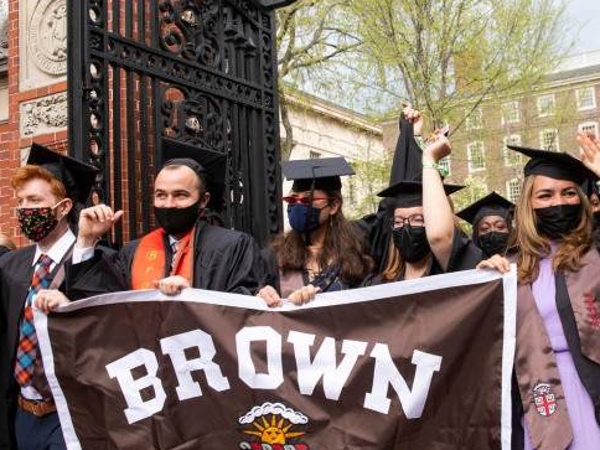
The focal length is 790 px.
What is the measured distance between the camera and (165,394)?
3.80m

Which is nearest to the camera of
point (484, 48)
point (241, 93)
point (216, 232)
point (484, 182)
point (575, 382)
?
point (575, 382)

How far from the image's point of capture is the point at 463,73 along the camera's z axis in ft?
55.4

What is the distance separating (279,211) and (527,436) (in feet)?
11.8

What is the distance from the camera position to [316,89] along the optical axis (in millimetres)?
20158

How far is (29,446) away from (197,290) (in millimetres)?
1247

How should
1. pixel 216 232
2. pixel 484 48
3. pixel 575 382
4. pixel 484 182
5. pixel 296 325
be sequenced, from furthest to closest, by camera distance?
pixel 484 182 > pixel 484 48 > pixel 216 232 > pixel 296 325 > pixel 575 382

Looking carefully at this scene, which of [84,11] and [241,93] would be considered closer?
[84,11]

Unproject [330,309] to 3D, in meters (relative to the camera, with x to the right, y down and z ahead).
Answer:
(0.14, 0.39, 3.63)

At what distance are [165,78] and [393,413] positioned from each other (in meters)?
3.21

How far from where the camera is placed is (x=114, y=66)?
17.4ft

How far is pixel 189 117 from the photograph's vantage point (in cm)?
587

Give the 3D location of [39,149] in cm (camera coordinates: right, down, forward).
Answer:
(-141, -41, 448)

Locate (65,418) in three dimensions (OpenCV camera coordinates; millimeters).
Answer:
(-1125, 936, 3920)

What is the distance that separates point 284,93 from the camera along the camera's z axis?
19.9 meters

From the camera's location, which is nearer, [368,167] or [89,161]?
[89,161]

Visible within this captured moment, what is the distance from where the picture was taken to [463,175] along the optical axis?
21.8 metres

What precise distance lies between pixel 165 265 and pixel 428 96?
42.7 ft

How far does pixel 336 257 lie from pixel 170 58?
206cm

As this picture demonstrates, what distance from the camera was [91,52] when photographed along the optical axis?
5.13m

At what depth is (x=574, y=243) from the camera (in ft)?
10.6

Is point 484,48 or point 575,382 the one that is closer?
point 575,382

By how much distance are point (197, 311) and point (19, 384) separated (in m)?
1.14
